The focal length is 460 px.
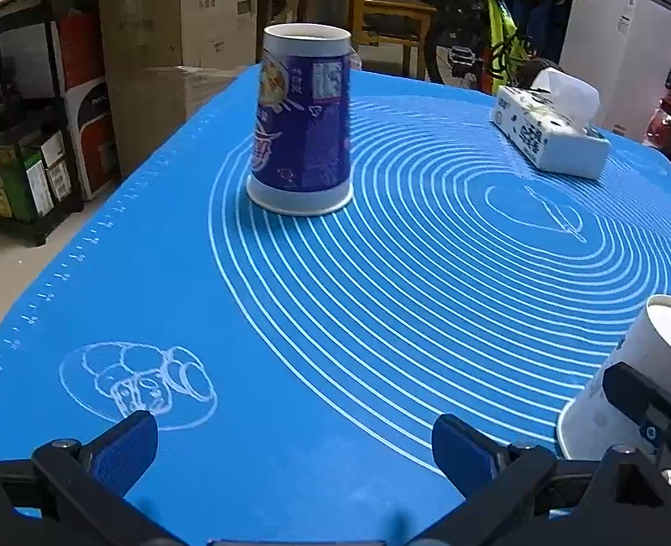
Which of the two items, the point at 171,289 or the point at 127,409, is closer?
the point at 127,409

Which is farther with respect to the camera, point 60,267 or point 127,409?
point 60,267

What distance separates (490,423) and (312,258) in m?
0.147

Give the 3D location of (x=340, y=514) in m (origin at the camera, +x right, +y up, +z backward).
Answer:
(0.003, -0.096, -0.165)

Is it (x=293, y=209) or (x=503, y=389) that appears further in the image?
(x=293, y=209)

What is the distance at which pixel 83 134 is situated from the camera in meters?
1.005

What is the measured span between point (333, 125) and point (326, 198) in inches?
2.12

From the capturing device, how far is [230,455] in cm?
18.0

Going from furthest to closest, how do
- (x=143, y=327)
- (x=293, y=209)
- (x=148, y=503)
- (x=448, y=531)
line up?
1. (x=293, y=209)
2. (x=143, y=327)
3. (x=148, y=503)
4. (x=448, y=531)

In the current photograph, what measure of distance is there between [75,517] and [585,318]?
299 millimetres

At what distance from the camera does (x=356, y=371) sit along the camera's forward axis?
0.732 ft

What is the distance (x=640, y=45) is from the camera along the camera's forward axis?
111.5 centimetres

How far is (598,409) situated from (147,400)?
20.8cm

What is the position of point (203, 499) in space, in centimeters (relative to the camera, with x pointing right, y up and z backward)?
(-5.2, -9.0, -16.2)

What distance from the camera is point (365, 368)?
22.5cm

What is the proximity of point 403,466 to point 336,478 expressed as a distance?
0.099ft

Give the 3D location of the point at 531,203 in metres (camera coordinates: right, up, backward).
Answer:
(0.175, 0.064, -0.380)

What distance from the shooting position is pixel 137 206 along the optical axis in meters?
0.317

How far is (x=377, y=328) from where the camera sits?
0.247 meters

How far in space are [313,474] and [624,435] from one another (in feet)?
0.446

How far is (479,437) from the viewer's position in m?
0.113

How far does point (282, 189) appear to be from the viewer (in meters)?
0.312

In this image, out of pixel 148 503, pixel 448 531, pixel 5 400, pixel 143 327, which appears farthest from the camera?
pixel 143 327
